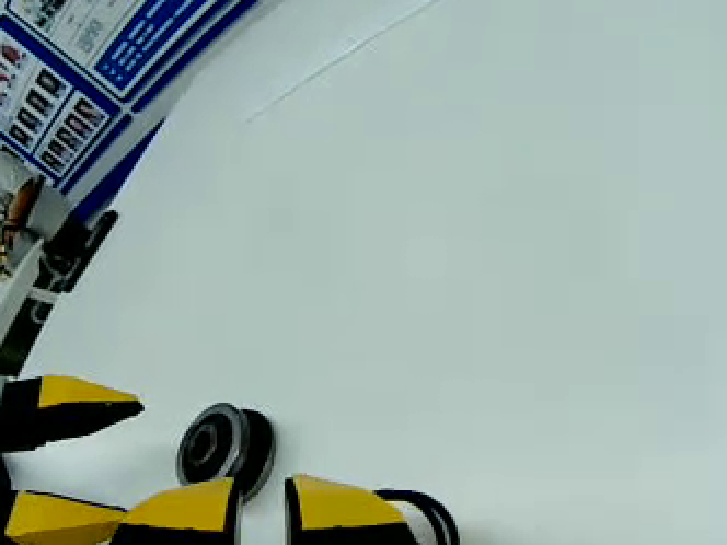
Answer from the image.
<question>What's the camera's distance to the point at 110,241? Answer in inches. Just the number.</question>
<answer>22.9</answer>
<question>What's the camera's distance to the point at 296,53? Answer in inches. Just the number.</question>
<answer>20.4</answer>
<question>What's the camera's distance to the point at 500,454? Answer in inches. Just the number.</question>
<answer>4.7</answer>
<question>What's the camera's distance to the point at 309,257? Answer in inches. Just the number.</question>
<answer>9.4</answer>
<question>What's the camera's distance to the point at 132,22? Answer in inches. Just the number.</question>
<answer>78.9</answer>
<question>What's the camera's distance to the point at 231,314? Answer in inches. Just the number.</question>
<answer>10.0</answer>
